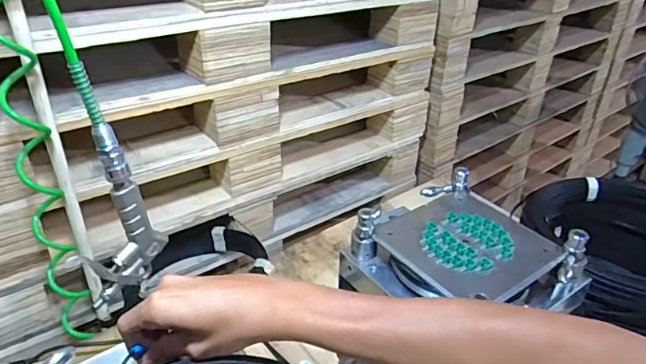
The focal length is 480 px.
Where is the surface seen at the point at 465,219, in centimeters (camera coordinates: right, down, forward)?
(18.3, 4.8, 61.6)

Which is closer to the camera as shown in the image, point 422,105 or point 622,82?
point 422,105

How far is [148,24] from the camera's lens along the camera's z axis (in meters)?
0.75

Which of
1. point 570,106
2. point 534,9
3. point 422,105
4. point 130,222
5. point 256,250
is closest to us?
point 130,222

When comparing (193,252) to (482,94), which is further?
(482,94)

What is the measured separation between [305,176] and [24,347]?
615 millimetres

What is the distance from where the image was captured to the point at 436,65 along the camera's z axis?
120.7 centimetres

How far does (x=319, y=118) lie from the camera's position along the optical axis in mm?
1045

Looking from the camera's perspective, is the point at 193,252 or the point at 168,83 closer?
the point at 168,83

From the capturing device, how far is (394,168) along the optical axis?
1261 mm

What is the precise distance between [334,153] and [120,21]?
1.940 feet

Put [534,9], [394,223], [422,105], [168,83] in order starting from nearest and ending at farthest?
[394,223] < [168,83] < [422,105] < [534,9]

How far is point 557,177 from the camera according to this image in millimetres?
1942

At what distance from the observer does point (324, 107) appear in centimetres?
107.7

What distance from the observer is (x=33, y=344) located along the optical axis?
2.683 ft

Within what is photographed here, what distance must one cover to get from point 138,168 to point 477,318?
0.68 m

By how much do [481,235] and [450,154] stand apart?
2.627 feet

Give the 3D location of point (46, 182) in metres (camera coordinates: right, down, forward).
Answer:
(-0.434, 0.001, 0.756)

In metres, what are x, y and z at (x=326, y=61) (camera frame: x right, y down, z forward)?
(0.007, -0.251, 1.004)

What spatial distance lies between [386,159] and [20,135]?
80.0cm

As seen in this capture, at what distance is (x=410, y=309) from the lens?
36.2 cm

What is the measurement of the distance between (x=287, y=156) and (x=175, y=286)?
81.4 cm

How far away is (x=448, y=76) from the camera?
1.22 meters
